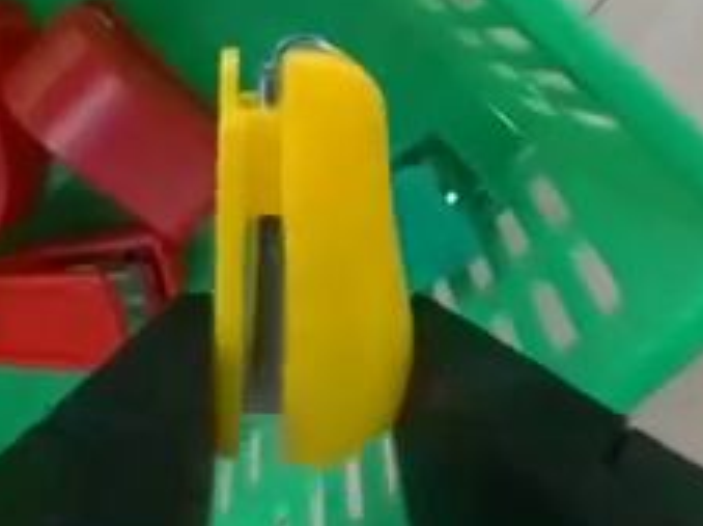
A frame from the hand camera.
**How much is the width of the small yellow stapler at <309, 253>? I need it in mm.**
17 mm

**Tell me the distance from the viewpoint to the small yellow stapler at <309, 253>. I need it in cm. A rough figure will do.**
9 cm

